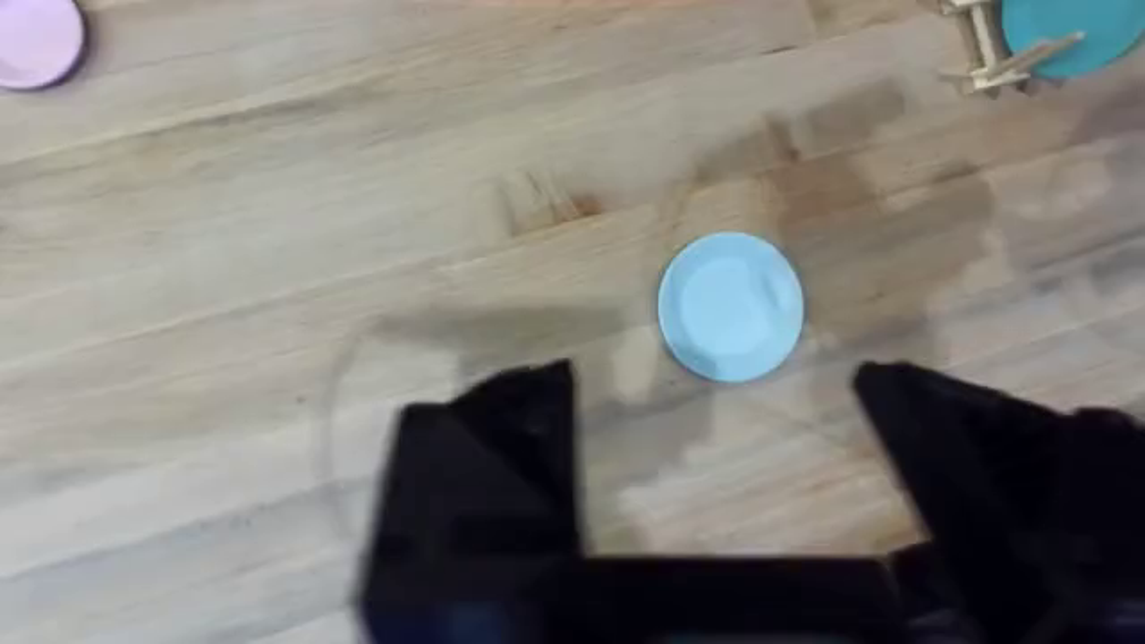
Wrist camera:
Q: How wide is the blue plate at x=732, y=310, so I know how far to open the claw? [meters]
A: 0.115 m
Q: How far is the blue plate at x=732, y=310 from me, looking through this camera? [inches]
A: 19.7 in
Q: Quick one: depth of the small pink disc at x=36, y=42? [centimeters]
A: 45.2 cm
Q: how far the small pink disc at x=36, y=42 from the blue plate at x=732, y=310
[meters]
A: 0.531 m
